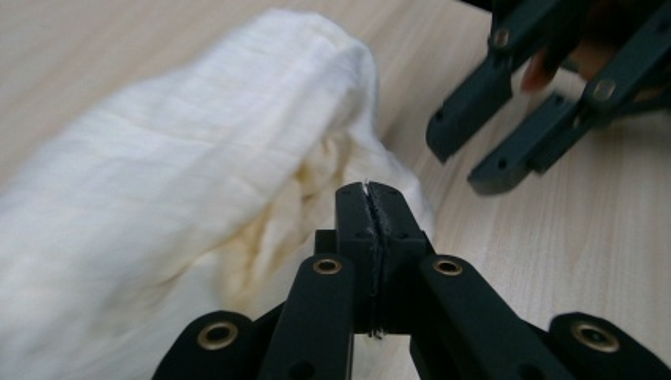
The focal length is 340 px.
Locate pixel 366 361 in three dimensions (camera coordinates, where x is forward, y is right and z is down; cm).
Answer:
(13.0, 1.2, 6.5)

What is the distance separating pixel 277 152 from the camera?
127 millimetres

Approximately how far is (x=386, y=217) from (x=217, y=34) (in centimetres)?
19.9

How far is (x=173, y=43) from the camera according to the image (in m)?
0.215

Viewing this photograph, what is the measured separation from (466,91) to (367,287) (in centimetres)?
8.8

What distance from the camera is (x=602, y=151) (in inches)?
8.26

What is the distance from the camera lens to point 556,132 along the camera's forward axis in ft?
0.369

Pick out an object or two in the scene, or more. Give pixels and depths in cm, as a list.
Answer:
- cloth (159,182): 11.6 cm

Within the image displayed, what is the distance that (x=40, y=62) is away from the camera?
19.2 centimetres

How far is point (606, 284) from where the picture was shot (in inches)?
6.33

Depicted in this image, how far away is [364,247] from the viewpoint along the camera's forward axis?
0.079 meters

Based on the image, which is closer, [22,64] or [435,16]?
[22,64]

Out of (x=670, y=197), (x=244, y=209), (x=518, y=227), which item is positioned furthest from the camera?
(x=670, y=197)

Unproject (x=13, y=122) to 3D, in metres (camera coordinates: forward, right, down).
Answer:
(0.168, -0.159, -0.033)

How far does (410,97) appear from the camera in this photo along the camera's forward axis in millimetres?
215

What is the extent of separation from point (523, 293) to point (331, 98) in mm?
120

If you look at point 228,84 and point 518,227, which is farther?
point 518,227

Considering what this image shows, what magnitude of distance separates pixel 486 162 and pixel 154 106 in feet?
0.407
